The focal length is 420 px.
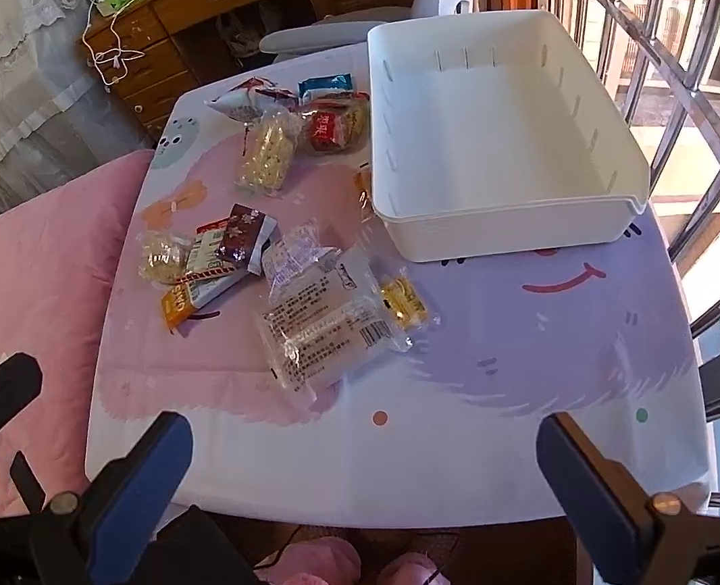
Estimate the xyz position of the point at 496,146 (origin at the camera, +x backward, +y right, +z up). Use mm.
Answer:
(-426, 153, 165)

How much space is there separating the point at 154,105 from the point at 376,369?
150.1 centimetres

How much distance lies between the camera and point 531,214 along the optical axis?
29.9 cm

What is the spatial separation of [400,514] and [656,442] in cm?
22.6

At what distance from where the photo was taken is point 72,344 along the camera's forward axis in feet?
2.09

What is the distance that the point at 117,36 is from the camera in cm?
101.6

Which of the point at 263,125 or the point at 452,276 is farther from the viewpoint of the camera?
the point at 263,125

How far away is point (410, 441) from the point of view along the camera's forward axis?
323 millimetres

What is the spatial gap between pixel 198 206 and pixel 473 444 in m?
0.43

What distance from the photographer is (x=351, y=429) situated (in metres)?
0.34

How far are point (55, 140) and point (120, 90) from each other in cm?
40.0

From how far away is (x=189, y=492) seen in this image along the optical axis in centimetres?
34.8

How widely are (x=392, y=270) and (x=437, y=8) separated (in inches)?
21.78

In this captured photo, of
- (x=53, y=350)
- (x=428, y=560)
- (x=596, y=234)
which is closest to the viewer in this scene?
(x=596, y=234)

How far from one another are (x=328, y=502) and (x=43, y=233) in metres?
0.98

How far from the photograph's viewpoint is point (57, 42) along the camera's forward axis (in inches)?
39.39

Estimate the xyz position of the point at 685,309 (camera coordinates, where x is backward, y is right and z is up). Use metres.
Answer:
(-0.300, 0.307, -0.016)

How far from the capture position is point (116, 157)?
1453mm

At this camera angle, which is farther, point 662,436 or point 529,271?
point 529,271

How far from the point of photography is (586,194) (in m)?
0.37

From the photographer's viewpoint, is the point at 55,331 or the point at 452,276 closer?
the point at 452,276

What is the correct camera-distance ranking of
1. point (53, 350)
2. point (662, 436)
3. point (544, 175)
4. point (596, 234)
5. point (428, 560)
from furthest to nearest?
1. point (428, 560)
2. point (53, 350)
3. point (544, 175)
4. point (596, 234)
5. point (662, 436)

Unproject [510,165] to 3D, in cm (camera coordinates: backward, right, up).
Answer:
(-41.1, 16.2, 13.7)
